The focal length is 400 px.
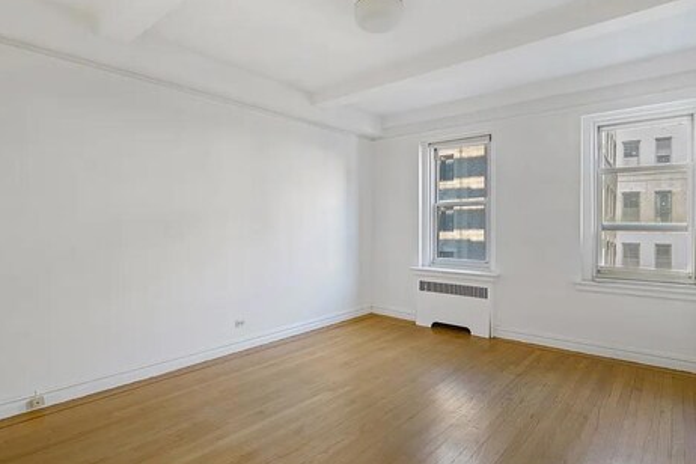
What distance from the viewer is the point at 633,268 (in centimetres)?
408

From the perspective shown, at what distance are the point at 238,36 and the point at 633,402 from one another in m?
4.13

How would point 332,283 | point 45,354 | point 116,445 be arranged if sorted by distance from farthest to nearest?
point 332,283 > point 45,354 > point 116,445

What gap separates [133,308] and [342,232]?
2.82 m

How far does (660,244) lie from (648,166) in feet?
2.47

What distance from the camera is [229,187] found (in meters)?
4.03

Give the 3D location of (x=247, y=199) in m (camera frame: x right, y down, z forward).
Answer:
(-1.07, -0.35, 4.21)

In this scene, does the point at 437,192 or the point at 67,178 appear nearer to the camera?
the point at 67,178

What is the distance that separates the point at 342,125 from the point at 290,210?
1.33 metres

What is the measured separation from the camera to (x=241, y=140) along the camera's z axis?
413 cm

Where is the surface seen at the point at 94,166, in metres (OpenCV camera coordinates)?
(-1.99, -0.51, 3.06)

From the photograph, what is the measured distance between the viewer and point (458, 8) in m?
2.84

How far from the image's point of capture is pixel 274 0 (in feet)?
8.88

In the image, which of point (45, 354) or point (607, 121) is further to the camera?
point (607, 121)

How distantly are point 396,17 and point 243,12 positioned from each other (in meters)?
1.11

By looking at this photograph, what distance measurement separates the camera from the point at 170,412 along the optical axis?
9.27 ft

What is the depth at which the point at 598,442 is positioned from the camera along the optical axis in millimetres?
2513

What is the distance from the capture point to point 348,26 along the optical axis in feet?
10.1

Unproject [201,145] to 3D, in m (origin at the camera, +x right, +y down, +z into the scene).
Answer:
(-1.41, -0.83, 3.78)

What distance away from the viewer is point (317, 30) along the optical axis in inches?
124

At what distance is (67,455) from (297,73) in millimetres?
3585

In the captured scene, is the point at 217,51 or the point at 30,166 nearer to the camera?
the point at 30,166

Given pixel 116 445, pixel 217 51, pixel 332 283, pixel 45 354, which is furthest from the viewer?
pixel 332 283
